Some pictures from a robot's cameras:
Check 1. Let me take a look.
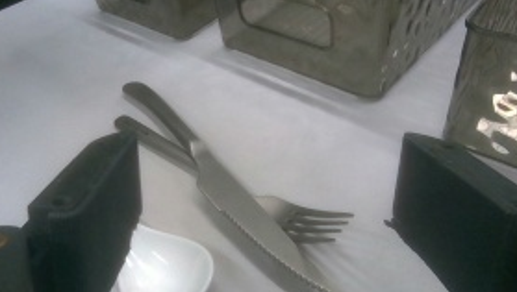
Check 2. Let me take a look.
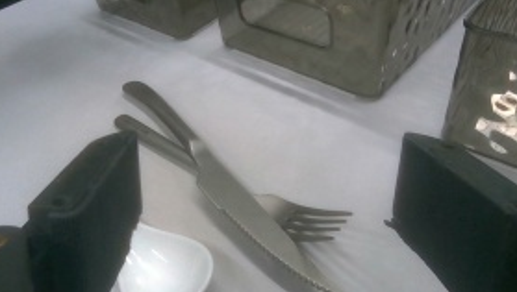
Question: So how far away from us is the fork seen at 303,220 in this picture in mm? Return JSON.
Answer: {"result_mm": 217}

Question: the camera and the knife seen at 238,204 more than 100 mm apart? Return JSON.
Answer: {"result": true}

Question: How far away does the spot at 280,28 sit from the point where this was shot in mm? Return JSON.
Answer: {"result_mm": 291}

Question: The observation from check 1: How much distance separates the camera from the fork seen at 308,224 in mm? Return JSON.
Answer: {"result_mm": 215}

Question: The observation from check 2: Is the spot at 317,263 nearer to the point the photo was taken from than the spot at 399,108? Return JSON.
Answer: {"result": true}

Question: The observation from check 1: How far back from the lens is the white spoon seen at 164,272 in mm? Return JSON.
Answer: {"result_mm": 202}

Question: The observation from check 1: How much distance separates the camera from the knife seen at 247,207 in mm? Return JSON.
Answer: {"result_mm": 219}

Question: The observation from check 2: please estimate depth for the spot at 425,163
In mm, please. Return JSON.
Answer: {"result_mm": 90}

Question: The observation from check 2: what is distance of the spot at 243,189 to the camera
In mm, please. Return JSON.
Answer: {"result_mm": 229}

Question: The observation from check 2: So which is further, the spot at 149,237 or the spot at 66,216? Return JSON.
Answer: {"result": "spot at 149,237"}

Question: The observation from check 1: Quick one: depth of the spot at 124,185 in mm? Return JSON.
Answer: {"result_mm": 86}

